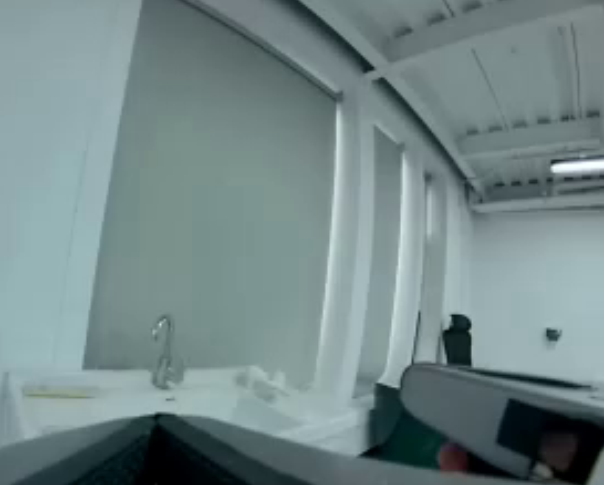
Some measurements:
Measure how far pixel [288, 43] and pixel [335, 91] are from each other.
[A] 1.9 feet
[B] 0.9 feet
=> A
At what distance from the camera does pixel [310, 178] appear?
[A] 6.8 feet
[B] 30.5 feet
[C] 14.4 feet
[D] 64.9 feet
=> A
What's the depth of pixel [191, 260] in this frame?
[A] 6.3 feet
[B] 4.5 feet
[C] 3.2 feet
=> B
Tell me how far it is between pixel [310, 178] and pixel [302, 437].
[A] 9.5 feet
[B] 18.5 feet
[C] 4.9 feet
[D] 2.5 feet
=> C
